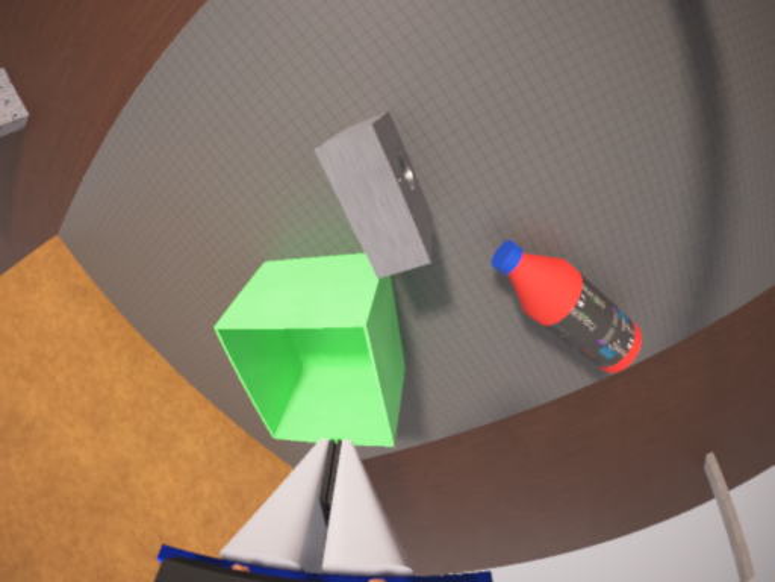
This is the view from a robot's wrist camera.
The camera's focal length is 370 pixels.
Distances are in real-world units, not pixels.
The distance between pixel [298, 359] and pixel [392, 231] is 28 centimeters.
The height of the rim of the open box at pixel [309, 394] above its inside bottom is 12 centimeters.
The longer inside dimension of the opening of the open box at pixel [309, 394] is 16 centimeters.
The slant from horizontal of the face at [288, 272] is 90°.
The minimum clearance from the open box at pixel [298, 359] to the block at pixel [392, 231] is 2 centimeters.
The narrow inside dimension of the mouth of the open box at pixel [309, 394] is 14 centimeters.
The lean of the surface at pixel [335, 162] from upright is 90°.
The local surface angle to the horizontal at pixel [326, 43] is 0°.
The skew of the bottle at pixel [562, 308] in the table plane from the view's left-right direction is 33°.
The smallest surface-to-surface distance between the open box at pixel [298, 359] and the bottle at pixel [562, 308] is 10 centimeters.
